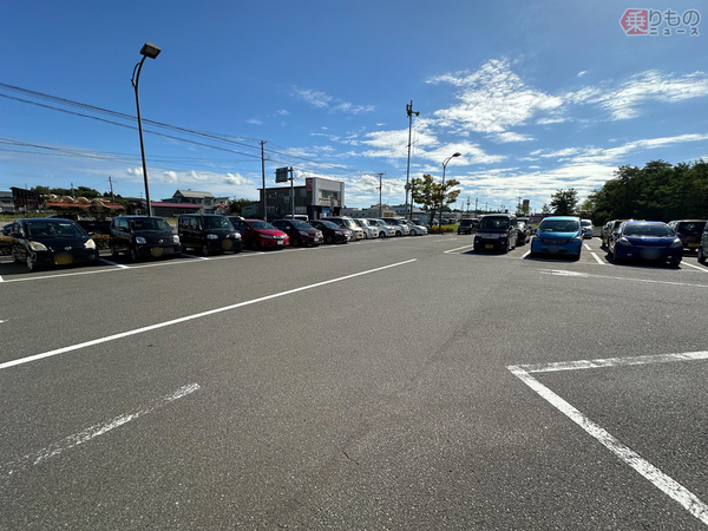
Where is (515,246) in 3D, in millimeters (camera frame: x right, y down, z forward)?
(8317, -1005, 16562)

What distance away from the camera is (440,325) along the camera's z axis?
4.72 m

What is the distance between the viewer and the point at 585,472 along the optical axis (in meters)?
2.00

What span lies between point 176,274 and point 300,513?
8283mm

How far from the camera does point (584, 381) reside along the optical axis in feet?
10.2

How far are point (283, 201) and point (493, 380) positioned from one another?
57.6 meters

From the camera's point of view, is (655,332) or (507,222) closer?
(655,332)

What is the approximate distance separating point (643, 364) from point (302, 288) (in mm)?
5592

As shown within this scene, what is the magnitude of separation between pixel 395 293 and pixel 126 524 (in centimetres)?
552

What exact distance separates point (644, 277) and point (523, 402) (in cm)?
863

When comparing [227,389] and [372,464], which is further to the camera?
[227,389]

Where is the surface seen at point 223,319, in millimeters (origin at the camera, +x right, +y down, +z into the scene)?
(-1987, 818, 4887)

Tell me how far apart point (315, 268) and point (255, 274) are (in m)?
1.88

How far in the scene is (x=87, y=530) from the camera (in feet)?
5.20

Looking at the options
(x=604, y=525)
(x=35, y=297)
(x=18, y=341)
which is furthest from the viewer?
(x=35, y=297)

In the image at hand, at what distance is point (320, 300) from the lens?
605cm

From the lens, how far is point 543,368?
3369 millimetres

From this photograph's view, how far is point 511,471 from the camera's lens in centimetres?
201

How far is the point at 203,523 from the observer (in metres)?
1.64

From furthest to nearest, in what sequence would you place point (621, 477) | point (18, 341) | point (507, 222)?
point (507, 222), point (18, 341), point (621, 477)

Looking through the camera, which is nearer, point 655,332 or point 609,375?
point 609,375

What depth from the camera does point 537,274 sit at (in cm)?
904

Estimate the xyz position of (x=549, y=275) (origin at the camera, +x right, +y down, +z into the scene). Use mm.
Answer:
(5394, 277, 8859)
